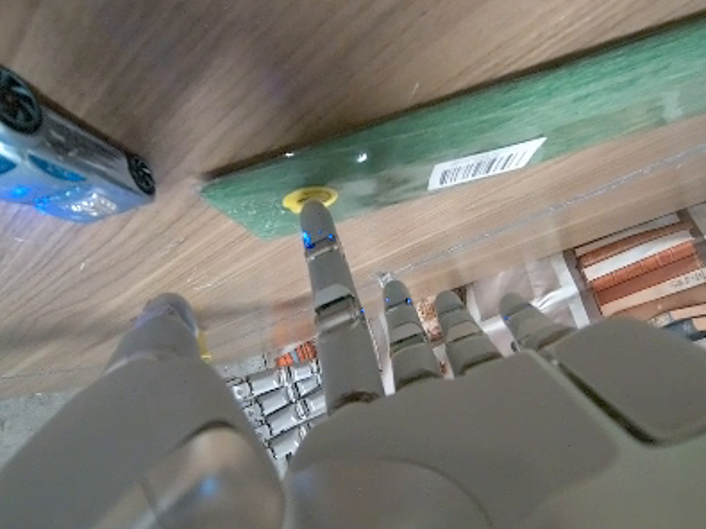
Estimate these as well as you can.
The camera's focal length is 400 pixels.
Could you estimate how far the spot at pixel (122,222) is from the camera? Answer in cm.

20.1 cm

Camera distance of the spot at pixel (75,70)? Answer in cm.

11.5 cm

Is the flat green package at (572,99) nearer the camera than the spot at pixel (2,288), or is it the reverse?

the flat green package at (572,99)

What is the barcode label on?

The barcode label is on the long green object.

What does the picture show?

A grey robotic hand reaches over a wood-grain surface, with one fingertip at a yellow spot on a long green object with a barcode, near a toy car.

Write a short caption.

A robotic hand points a finger at a flat green item on a wooden table.

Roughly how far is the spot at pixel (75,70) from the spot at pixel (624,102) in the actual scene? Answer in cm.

22.1 cm

